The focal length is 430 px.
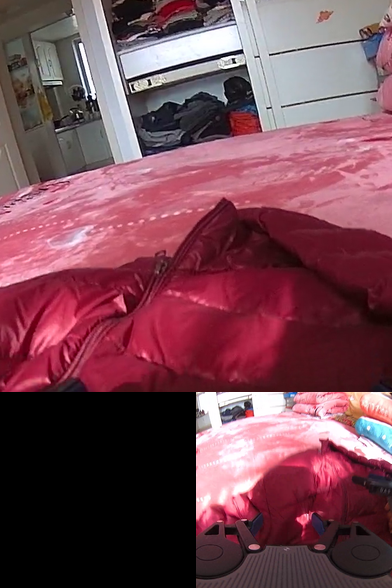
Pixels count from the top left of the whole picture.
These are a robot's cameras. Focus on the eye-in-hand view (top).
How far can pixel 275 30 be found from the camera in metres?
2.172

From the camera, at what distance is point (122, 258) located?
0.465m

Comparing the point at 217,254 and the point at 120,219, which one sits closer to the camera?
the point at 217,254

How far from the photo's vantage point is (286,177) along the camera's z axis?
633 mm

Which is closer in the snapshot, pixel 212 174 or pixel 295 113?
pixel 212 174

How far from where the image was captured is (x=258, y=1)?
7.040 feet

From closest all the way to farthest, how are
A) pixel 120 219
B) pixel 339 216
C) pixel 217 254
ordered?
pixel 217 254
pixel 339 216
pixel 120 219

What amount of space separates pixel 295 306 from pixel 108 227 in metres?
0.445

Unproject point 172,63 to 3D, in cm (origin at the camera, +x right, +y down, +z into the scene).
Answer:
(-13.7, -74.0, 234.5)

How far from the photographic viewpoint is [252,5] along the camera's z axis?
2.159 meters

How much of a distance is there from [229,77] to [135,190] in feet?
5.890

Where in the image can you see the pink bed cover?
(293, 174)

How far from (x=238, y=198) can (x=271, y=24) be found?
1.861 metres

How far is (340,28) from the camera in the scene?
2.110 metres

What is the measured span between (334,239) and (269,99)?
2.131 metres

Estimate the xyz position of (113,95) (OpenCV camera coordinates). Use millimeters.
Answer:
(-472, -585, 2435)

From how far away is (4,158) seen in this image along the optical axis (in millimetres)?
2830

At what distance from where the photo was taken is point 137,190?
80.3cm
